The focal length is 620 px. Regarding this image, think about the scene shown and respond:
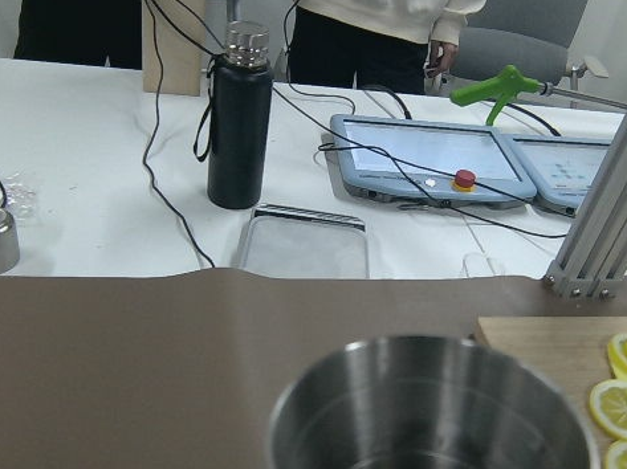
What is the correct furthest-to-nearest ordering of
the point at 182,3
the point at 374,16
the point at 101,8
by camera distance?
the point at 374,16 → the point at 101,8 → the point at 182,3

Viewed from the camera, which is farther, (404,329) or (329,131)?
(329,131)

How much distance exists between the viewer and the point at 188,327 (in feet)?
1.587

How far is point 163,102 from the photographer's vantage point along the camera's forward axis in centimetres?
102.8

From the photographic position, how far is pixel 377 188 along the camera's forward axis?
2.818ft

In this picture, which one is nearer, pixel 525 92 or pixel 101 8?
pixel 525 92

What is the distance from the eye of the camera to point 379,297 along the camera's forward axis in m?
0.548

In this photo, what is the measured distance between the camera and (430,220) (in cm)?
86.0

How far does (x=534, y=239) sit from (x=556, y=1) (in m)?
1.561

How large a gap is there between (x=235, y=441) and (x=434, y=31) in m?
1.242

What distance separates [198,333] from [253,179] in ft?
1.140

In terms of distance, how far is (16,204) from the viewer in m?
0.756

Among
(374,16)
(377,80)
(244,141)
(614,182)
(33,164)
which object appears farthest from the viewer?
(377,80)

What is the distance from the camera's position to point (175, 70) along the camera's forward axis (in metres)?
1.035

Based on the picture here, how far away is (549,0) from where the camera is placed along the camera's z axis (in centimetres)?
208.5

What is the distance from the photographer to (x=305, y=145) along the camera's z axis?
98.3 cm

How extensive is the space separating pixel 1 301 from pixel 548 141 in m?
0.906

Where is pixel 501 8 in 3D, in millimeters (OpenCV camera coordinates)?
(654, -786, 2115)

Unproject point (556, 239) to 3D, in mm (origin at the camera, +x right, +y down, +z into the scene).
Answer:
(349, 7, 866)

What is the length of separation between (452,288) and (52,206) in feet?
1.611

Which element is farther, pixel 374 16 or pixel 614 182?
pixel 374 16

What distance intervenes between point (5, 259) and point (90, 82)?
0.479 m

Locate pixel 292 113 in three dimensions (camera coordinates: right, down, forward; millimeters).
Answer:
(-36, -209, 1070)
